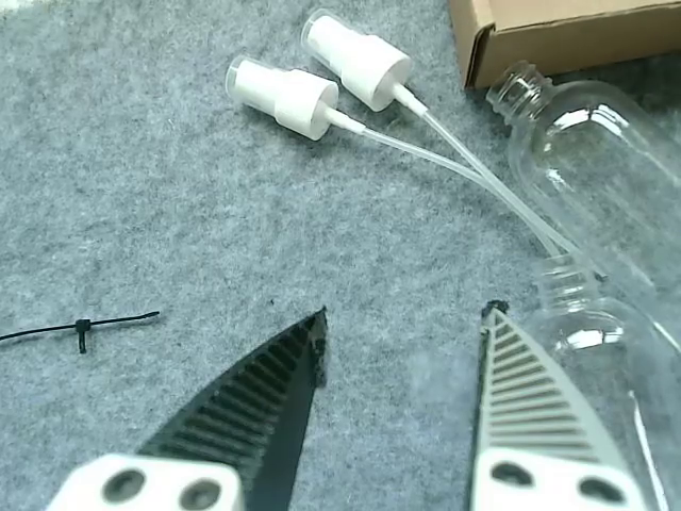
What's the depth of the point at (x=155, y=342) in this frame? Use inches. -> 7.8 inches
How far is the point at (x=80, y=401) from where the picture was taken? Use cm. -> 20.3 centimetres
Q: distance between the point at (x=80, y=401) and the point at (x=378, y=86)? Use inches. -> 6.9 inches
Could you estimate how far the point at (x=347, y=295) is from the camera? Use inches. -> 7.4 inches
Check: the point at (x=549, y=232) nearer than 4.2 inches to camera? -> Nope
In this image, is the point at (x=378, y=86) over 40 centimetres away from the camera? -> Nope
